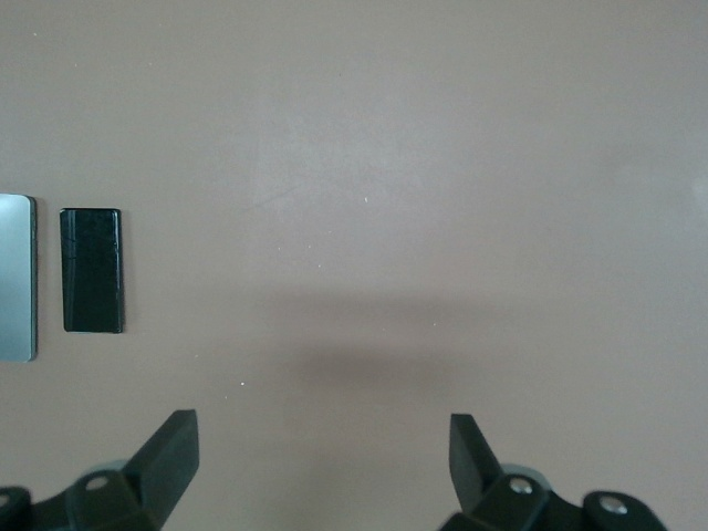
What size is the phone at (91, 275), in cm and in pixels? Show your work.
Physical size ~ 15.8 cm
Edges: (89, 208), (94, 332)
Size in pixels = sqrt((94 - 89)**2 + (332 - 208)**2) = 124 px
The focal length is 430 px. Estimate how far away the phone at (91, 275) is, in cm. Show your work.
Distance from the camera = focal length * physical size / size in pixels = 430 * 15.8 / 124 = 54.8 cm
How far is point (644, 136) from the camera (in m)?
0.520
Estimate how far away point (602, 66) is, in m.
0.513
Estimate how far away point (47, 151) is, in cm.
52.7
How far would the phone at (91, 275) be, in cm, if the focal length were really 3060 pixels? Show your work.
Distance from the camera = focal length * physical size / size in pixels = 3060 * 15.8 / 124 = 389.9 cm
